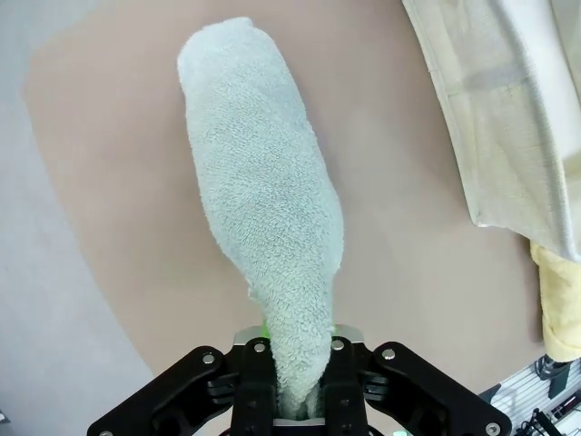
In this image, is the towel at 263,210 over 0.06 m away from the camera? Answer yes or no. yes
What is the distance between the camera and pixel 315,16 in m? 0.243 m
Looking at this photo, what's the depth of pixel 143,26 in m? 0.237 m
I need to know which of pixel 271,177 and pixel 239,320 is farther from the camera. pixel 239,320
How far is pixel 271,177 away from the towel at 263,210 in m? 0.017 m
